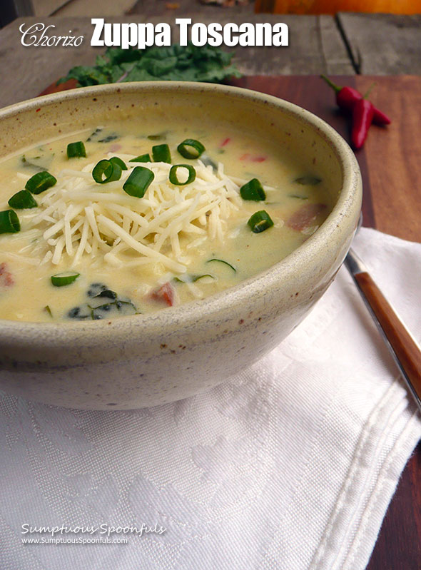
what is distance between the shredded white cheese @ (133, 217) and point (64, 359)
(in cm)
7cm
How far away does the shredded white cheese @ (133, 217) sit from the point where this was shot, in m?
0.32m
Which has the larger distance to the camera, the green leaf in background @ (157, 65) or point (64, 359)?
the green leaf in background @ (157, 65)
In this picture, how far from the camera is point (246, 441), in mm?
316mm
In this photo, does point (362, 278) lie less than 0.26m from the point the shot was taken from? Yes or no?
no
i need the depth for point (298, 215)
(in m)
0.35m
